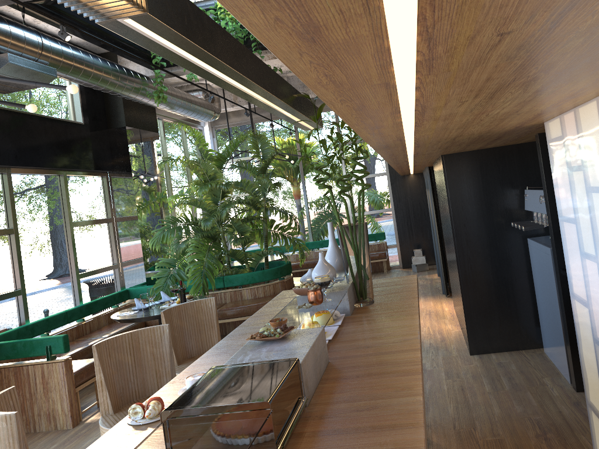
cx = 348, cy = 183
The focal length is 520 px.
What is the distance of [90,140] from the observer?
7445 mm

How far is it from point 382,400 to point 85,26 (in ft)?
18.6

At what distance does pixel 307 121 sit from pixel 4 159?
417cm

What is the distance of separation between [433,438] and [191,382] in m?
2.20

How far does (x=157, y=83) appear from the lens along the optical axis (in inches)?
288

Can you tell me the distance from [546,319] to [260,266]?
5.18 metres

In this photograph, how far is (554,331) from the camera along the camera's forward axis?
14.6ft

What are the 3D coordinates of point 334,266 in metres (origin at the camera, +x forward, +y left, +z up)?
(3.34, 0.09, -0.54)

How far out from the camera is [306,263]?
11167mm

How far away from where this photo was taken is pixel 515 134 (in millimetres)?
3798

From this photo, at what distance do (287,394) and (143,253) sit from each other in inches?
272

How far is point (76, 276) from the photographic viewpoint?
685 centimetres

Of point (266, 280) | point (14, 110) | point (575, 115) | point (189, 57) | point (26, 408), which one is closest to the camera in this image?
point (189, 57)

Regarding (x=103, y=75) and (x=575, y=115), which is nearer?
(x=575, y=115)

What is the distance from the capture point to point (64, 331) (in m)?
6.29

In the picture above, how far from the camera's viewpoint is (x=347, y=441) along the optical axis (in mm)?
1502

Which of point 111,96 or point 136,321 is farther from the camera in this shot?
point 111,96

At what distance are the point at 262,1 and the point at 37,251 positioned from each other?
6782 mm

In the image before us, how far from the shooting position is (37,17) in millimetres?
5392

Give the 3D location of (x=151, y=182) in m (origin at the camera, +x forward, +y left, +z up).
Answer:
(8.42, 3.20, 0.00)

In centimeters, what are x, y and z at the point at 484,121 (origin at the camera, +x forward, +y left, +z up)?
(263, -68, 31)

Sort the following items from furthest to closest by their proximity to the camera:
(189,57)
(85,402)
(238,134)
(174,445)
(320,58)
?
(238,134), (85,402), (189,57), (174,445), (320,58)

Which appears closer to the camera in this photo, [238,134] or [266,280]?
[266,280]
